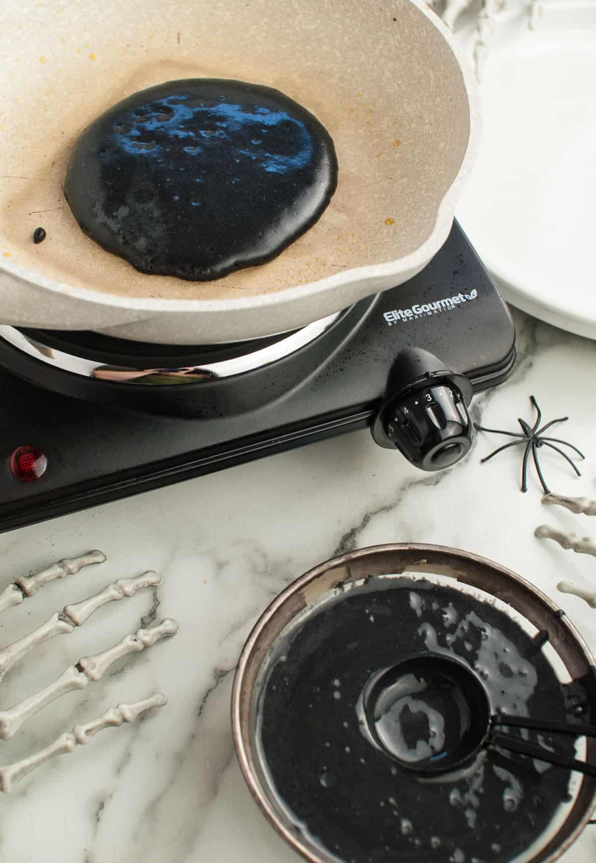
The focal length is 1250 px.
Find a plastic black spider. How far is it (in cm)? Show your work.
Pixel: (533, 444)
Opposite edges: (474, 423), (585, 458)
Size in the image = sqrt((585 - 474)^2 + (458 - 423)^2) = 116 px
True size: about 5.0 cm
Depth = focal length * true size / size in the image = 1250 * 5.0 / 116 = 53.9 cm
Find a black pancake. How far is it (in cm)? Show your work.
Pixel: (201, 177)
Opposite edges: (64, 190), (336, 161)
Size in the image = sqrt((336 - 64)^2 + (190 - 161)^2) = 274 px
True size: about 10.3 cm
Depth = focal length * true size / size in the image = 1250 * 10.3 / 274 = 47.0 cm
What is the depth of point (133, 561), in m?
0.51
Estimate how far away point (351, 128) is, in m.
0.51
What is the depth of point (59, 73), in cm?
50.2
